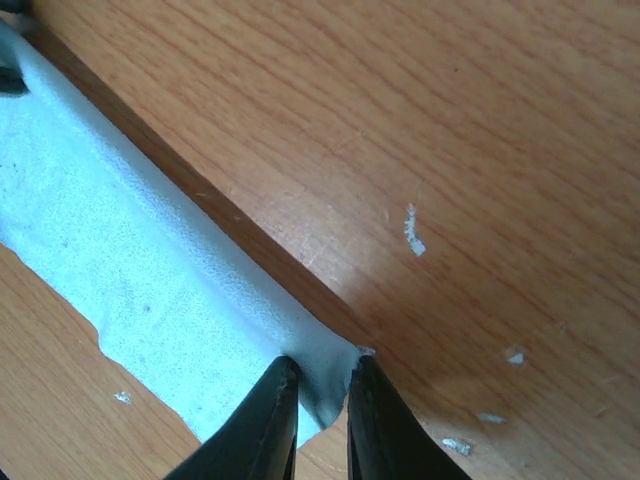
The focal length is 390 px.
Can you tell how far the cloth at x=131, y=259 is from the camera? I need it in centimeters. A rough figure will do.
11 centimeters
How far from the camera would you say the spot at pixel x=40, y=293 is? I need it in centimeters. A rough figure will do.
14 centimeters
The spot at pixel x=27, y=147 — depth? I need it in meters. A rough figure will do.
0.12 meters
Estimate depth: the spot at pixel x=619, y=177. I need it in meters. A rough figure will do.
0.07 meters
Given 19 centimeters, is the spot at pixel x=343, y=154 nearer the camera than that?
yes
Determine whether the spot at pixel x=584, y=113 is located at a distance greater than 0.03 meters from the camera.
yes
